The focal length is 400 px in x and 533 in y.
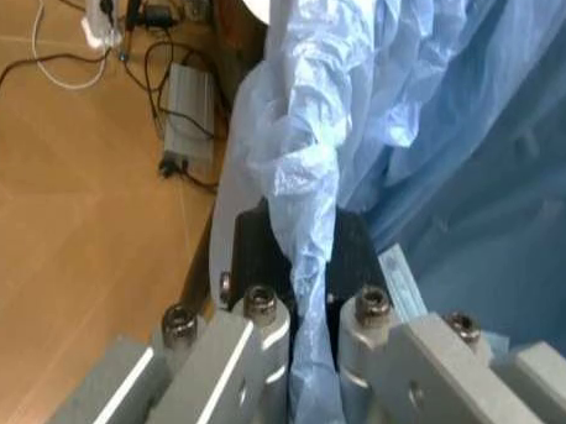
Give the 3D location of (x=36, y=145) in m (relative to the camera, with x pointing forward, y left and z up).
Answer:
(0.961, 0.615, 0.125)

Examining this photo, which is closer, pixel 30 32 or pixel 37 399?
pixel 37 399

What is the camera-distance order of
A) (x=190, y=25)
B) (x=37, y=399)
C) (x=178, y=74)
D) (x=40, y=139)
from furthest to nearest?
1. (x=190, y=25)
2. (x=178, y=74)
3. (x=40, y=139)
4. (x=37, y=399)

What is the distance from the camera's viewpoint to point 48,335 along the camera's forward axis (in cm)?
80.9

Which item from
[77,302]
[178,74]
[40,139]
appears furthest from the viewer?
[178,74]

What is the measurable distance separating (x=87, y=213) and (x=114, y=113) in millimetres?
251

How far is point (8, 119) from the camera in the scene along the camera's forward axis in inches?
37.69

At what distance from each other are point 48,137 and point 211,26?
62.5 centimetres

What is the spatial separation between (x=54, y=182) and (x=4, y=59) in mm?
324

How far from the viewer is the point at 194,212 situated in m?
1.058

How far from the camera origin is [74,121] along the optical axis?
102.7 centimetres

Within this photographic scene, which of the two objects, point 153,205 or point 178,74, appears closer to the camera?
point 153,205

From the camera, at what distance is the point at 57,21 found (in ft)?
3.724

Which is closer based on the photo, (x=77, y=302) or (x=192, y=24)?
(x=77, y=302)

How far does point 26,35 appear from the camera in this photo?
1.076m

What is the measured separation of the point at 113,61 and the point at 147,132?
0.712 ft

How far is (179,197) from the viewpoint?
1.060m

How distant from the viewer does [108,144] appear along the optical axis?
1.039m

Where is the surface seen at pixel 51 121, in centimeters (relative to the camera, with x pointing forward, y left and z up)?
(100.1, 60.1, 17.6)

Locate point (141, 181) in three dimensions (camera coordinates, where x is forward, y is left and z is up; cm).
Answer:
(103.6, 37.2, 6.1)

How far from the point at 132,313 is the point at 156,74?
57.2cm

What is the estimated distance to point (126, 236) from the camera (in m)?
0.958

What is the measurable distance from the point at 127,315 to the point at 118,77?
0.549 metres
